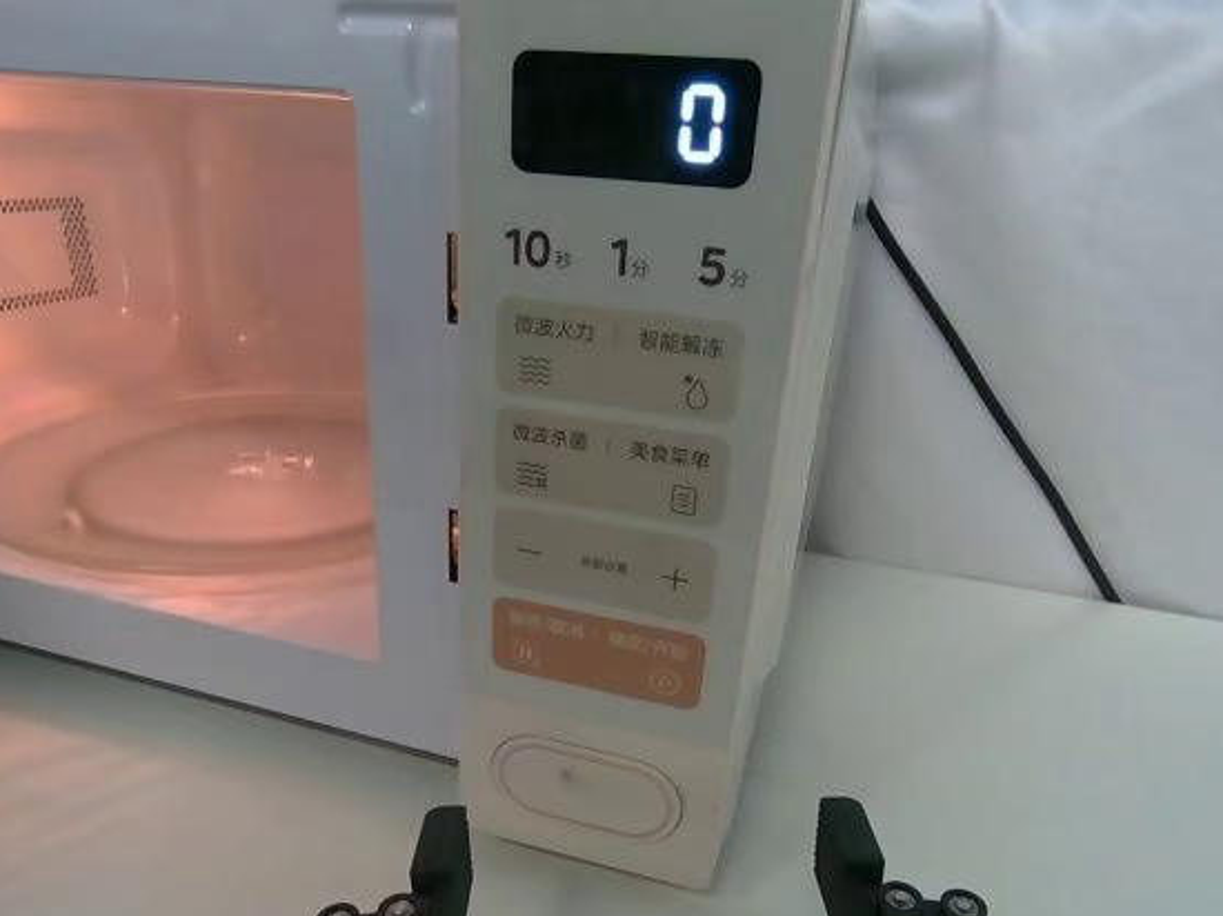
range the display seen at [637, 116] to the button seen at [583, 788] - 175 mm
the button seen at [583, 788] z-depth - 252 mm
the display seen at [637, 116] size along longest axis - 51 mm
